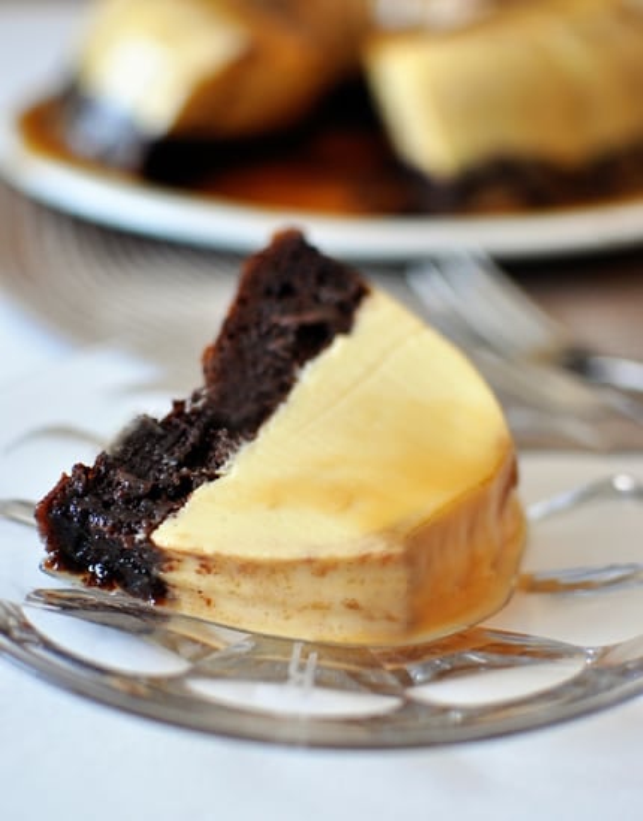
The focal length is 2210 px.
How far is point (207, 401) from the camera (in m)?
0.450
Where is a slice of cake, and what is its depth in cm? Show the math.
Position in the image: (307, 474)
Edge pixels: (38, 510), (513, 447)
Size in pixels = sqrt((513 - 38)**2 + (510 - 447)**2) = 479 px
Real size ~ 9.0 cm
Distance = focal length * real size / size in pixels = 2210 * 9.0 / 479 = 41.5 cm
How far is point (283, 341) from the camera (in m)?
0.462
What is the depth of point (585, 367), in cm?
56.2
